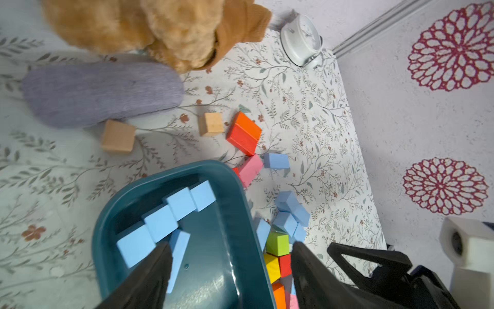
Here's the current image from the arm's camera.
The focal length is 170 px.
Q: Which way must the camera pan, right or left, for the tan cube @ (119, 134) to leave the frame without ever passing the middle?
A: right
Q: Which side of centre would the tan cube @ (119, 134) appear on in a copy of this photo wrongly mirrored left-to-right once, right or left?
A: right
